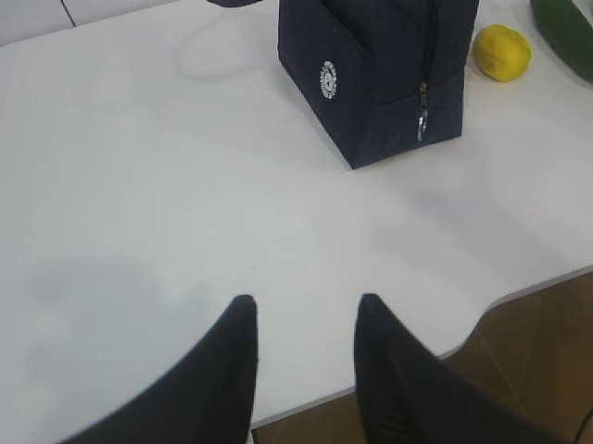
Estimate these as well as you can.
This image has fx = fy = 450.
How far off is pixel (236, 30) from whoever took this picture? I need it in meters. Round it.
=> It's roughly 0.62 meters from the lens.
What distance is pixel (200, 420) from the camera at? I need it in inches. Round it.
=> About 3 inches from the camera.
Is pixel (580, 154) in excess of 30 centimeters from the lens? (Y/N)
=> Y
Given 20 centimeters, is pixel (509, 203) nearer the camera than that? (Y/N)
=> N
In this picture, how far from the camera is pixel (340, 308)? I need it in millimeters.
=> Roughly 380 millimeters from the viewpoint.
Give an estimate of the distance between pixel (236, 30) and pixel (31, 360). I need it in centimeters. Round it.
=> ~46 centimeters
